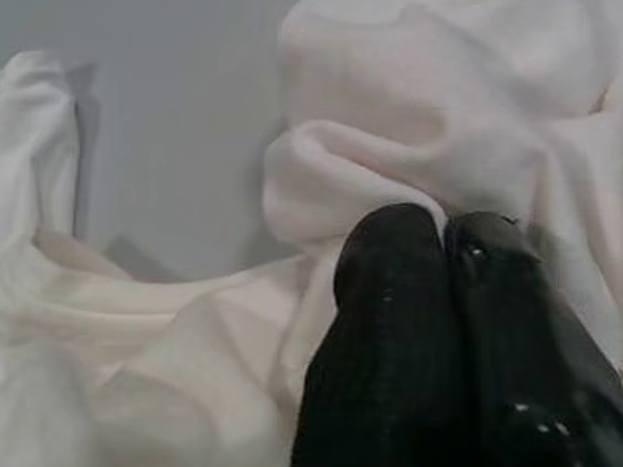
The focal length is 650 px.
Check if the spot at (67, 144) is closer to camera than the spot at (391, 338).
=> No
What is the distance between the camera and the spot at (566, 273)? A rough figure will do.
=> The range from the camera to the spot at (566, 273) is 4 inches.
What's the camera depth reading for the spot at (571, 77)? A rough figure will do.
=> Seen from the camera, the spot at (571, 77) lies at a depth of 5 inches.
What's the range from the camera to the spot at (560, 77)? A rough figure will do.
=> The distance from the camera to the spot at (560, 77) comes out to 5 inches.
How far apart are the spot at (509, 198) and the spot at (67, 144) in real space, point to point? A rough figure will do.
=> The real-world distance between the spot at (509, 198) and the spot at (67, 144) is approximately 8 inches.
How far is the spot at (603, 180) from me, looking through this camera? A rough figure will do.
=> In this image, the depth of the spot at (603, 180) is roughly 4 inches.
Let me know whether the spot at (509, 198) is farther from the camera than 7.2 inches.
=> No
